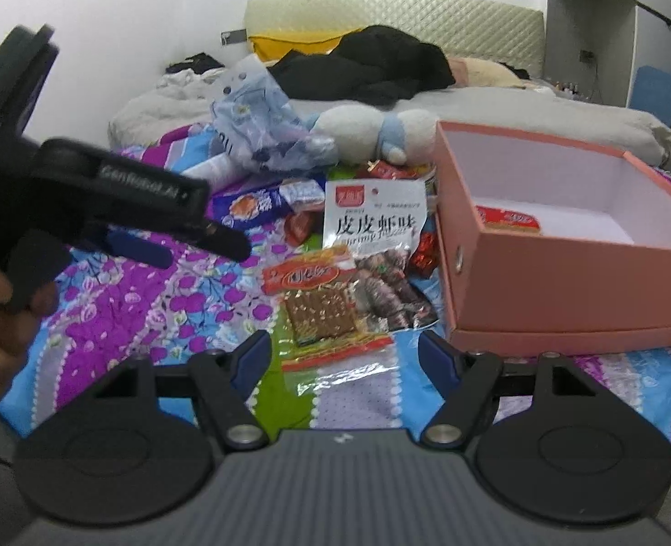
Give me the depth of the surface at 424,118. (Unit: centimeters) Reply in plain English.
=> Seen from the camera, the surface at 424,118 lies at a depth of 50.5 centimeters.
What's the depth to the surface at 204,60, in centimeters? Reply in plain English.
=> The surface at 204,60 has a depth from the camera of 170.0 centimeters.
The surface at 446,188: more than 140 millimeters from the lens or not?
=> Yes.
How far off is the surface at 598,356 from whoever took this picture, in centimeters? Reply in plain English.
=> The surface at 598,356 is at a depth of 23.7 centimeters.
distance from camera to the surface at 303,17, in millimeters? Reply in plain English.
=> Measured from the camera, the surface at 303,17 is 1540 millimeters away.
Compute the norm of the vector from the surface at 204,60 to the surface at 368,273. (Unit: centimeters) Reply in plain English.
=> The estimated distance from the surface at 368,273 to the surface at 204,60 is 207.7 centimeters.
